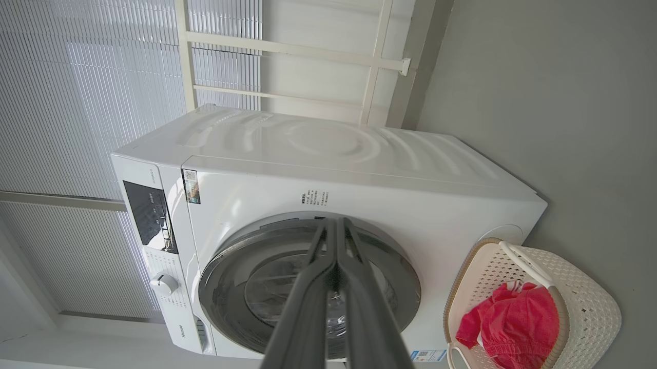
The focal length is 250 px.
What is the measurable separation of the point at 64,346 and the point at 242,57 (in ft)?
7.190

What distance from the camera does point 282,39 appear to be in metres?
1.031

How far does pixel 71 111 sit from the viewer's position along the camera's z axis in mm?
1089

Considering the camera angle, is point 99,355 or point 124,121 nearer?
point 124,121

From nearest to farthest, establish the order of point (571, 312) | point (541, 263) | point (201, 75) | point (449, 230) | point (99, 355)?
point (571, 312)
point (541, 263)
point (449, 230)
point (201, 75)
point (99, 355)

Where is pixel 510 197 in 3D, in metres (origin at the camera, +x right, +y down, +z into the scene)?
(0.328, 0.025, 0.442)

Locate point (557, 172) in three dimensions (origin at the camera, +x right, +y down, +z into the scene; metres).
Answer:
(0.430, -0.019, 0.455)

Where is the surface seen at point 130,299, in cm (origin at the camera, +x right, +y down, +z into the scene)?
(-129.0, 76.9, 162.5)

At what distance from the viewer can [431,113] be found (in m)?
0.960

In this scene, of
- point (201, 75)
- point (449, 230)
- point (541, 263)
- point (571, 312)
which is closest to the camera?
point (571, 312)

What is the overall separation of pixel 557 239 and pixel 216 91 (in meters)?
1.176

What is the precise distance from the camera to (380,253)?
43.1 centimetres

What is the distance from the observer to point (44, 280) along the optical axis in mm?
1526

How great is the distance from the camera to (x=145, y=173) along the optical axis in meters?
0.416

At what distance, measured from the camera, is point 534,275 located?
343 millimetres

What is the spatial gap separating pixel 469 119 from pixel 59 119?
168.5 cm

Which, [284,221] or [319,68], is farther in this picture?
[319,68]

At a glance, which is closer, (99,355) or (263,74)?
(263,74)

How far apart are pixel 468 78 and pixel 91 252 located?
2.075 metres

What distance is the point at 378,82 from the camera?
1.081 meters

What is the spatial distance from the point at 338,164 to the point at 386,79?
0.775 meters

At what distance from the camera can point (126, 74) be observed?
40.76 inches

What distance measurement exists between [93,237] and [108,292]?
464 mm
